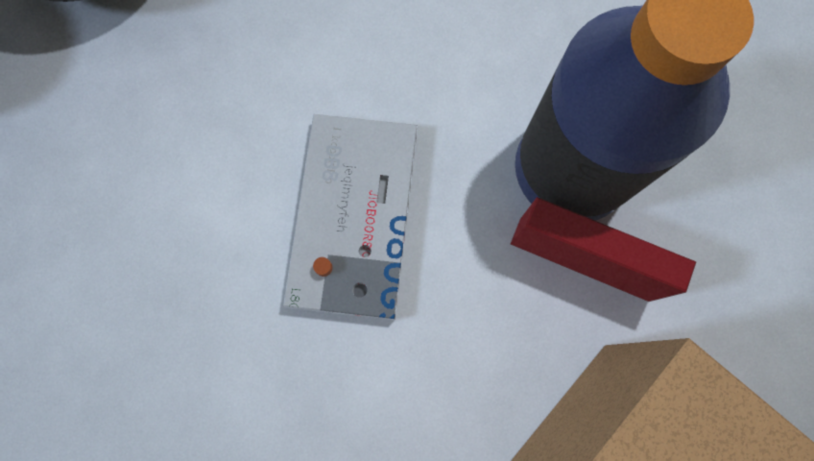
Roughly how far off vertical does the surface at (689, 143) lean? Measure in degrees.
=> Around 32°
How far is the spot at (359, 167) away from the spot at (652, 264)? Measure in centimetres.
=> Around 14cm
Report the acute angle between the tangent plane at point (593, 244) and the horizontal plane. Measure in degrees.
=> Around 0°
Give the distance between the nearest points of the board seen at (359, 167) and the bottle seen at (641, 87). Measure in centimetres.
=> Around 5cm
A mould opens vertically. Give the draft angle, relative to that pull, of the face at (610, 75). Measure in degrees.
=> Around 32°
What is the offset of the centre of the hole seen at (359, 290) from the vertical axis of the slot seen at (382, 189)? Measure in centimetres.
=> Around 5cm
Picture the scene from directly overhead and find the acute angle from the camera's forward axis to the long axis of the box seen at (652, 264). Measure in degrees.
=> Around 65°
